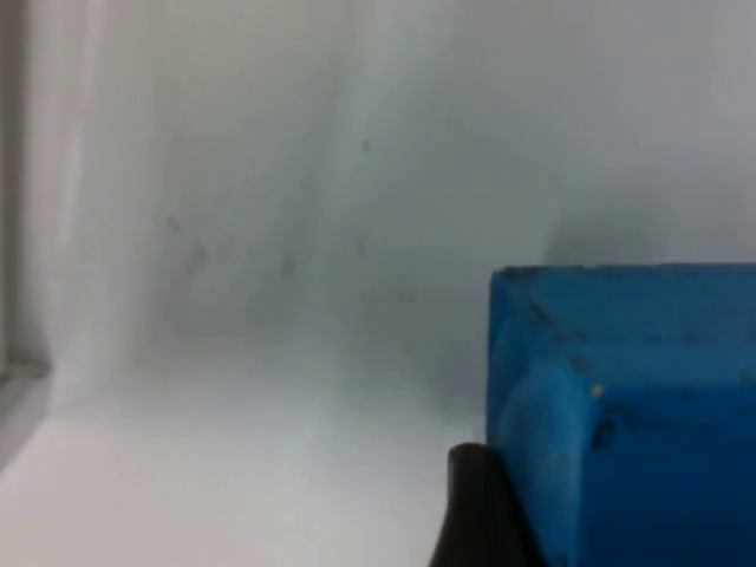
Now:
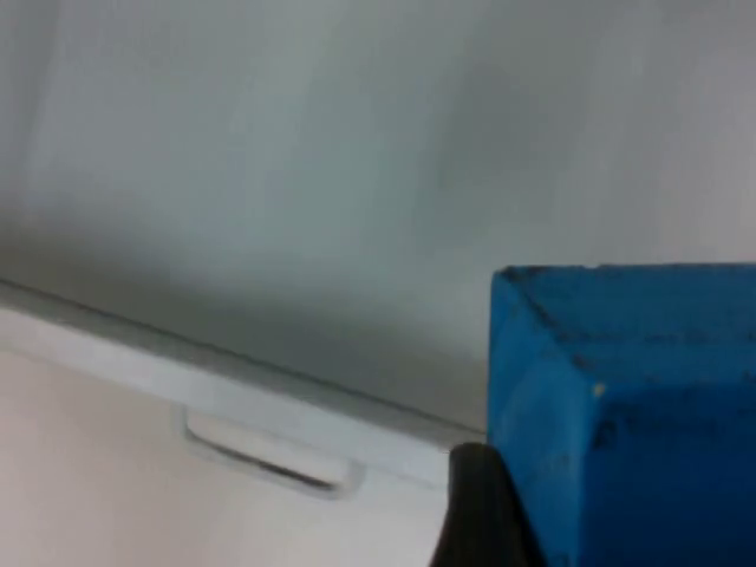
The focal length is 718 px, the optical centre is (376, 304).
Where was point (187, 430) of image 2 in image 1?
out of view
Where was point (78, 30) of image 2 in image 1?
out of view
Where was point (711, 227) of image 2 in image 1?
out of view
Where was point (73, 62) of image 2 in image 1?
out of view
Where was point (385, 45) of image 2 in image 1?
out of view
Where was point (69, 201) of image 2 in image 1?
out of view
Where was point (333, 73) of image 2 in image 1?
out of view
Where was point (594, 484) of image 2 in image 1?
on the gripper
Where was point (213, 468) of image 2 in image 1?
out of view
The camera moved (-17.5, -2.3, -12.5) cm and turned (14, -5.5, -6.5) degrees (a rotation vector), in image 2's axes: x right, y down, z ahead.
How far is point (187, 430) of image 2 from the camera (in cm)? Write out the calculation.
Same point in image 1: out of view, so can't triangulate
Depth ~ 27.5 cm
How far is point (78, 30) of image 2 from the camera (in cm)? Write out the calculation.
Same point in image 1: out of view, so can't triangulate
Depth ~ 28.2 cm
